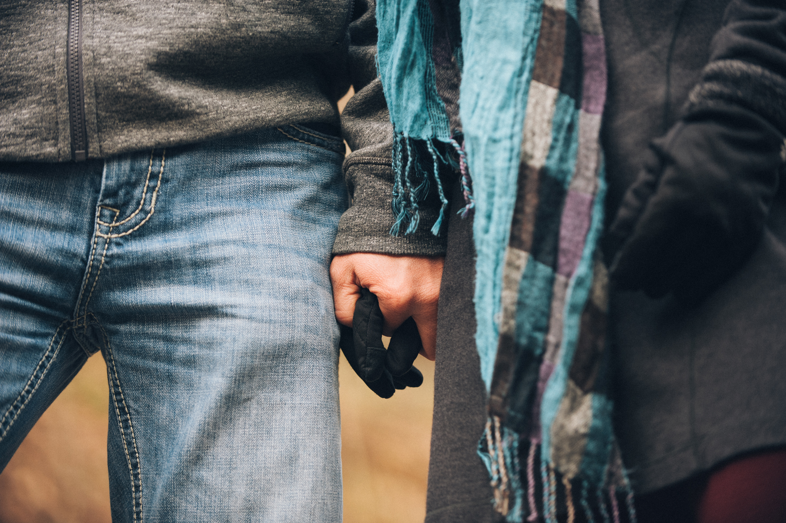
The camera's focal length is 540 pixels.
The black glove at pixel <697, 205> lies at roughly 42.6cm from the camera.
The width of the black glove at pixel <697, 205> is 11.0cm.
